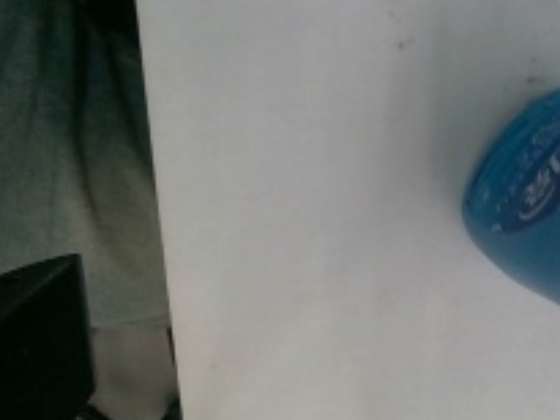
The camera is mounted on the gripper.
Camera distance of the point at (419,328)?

30.5cm

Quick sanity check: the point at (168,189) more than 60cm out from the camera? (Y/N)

N

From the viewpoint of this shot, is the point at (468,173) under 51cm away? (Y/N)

Y

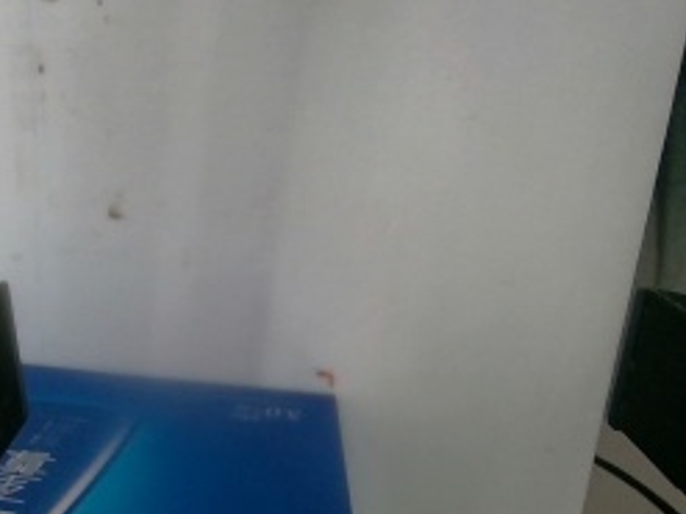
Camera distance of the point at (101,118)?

27.9cm

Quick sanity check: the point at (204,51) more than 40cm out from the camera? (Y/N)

N

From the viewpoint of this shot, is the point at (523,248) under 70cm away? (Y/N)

Y

